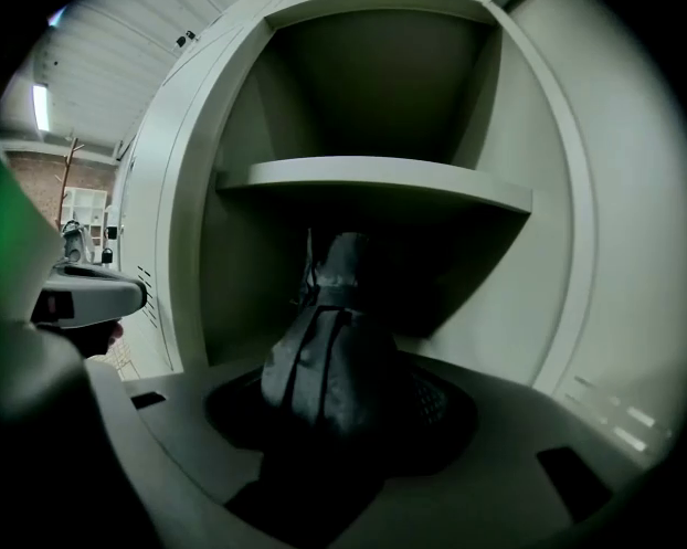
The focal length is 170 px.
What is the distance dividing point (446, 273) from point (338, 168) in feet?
0.809

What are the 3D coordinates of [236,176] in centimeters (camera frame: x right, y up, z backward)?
(-10.0, 9.2, -12.6)

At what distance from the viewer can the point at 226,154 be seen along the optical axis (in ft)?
0.427

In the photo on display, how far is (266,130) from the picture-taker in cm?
17.2

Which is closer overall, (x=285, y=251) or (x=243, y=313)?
(x=243, y=313)

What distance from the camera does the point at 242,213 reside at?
0.578 feet

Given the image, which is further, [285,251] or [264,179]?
[285,251]

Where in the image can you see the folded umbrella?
(326, 344)

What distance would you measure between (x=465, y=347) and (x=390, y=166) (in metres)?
0.207

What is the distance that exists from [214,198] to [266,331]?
0.203m

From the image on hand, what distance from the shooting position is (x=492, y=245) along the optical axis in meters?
0.131

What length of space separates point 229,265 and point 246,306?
2.50 inches

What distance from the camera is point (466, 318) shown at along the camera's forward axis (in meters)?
0.172

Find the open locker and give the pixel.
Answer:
(541, 268)

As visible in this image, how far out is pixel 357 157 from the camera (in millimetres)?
102

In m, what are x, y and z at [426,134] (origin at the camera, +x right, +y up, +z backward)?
(0.185, 0.309, -0.278)

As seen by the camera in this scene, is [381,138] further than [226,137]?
Yes

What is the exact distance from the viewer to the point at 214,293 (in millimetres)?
150

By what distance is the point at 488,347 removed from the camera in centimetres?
12.1
